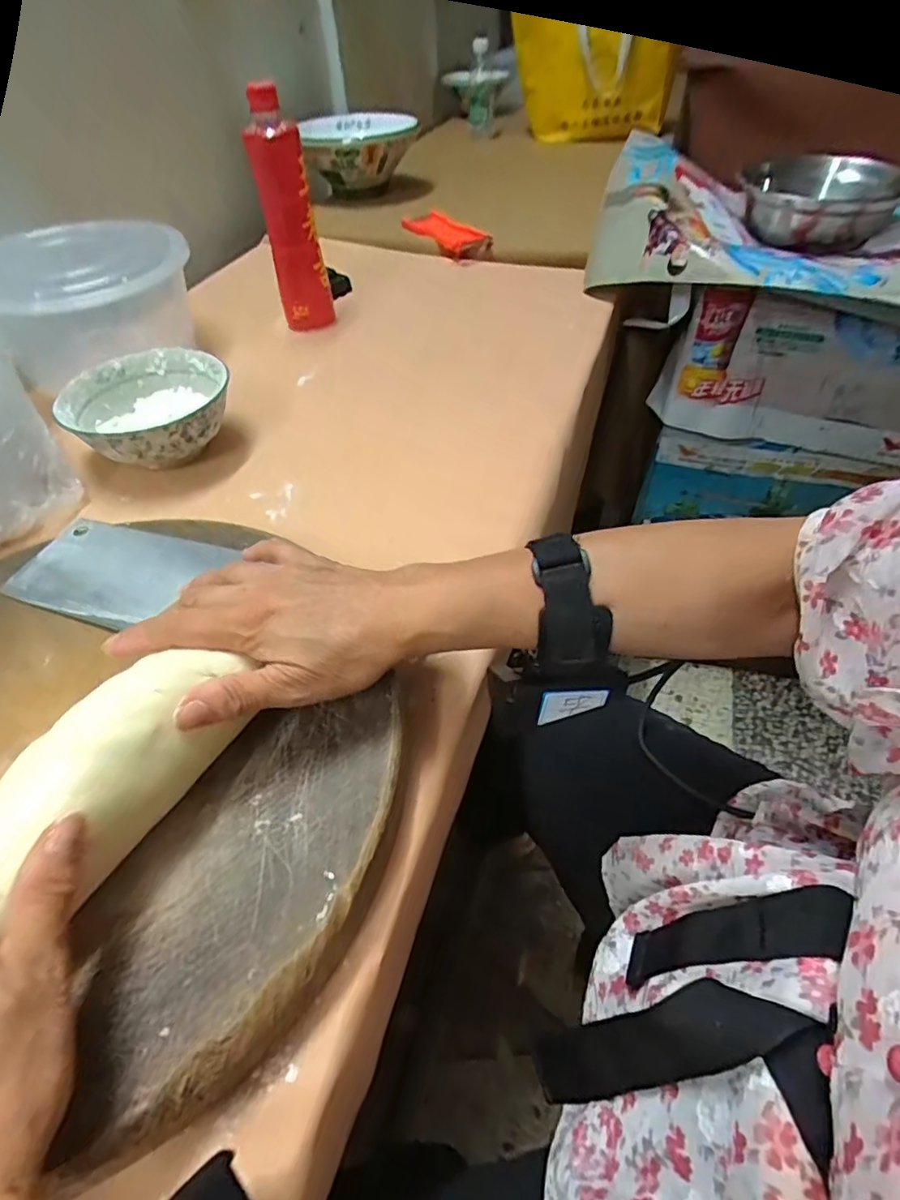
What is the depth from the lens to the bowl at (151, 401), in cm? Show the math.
Opposite edges: (51, 410), (225, 410)
Real size across the view ≈ 16.2 cm
Size in the image = 225 - 51 = 174 px
Focal length ≈ 580 px
Depth = focal length × real size / size in the image = 580 × 16.2 / 174 = 54.0 cm
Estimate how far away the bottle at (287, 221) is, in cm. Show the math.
Opposite edges: (257, 81), (317, 330)
Real size across the view ≈ 29.2 cm
Size in the image = √((317 - 257)² + (330 - 81)²) = 256 px
Depth = focal length × real size / size in the image = 580 × 29.2 / 256 = 66.2 cm
